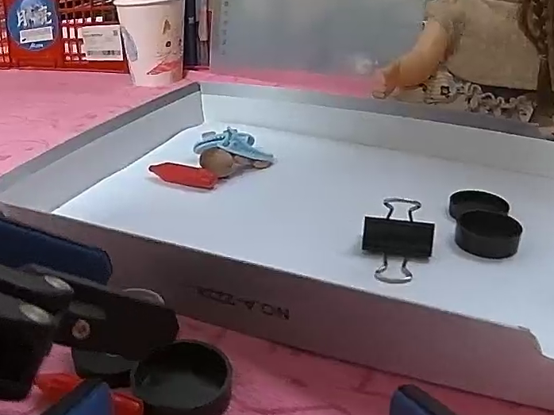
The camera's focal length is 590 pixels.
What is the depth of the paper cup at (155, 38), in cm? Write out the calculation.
True span ≈ 6.2 cm
Edge pixels: (123, 43), (183, 35)
Apparent span = √((183 - 123)² + (43 - 35)²) = 61 px
Depth = focal length · true span / apparent span = 590 · 6.2 / 61 = 60.0 cm
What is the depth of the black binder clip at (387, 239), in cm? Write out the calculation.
True span ≈ 3.3 cm
Edge pixels: (362, 237), (433, 245)
Apparent span = √((433 - 362)² + (245 - 237)²) = 71 px
Depth = focal length · true span / apparent span = 590 · 3.3 / 71 = 27.4 cm
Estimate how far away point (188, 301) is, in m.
0.232
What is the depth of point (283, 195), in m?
0.334
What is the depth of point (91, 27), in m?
0.660
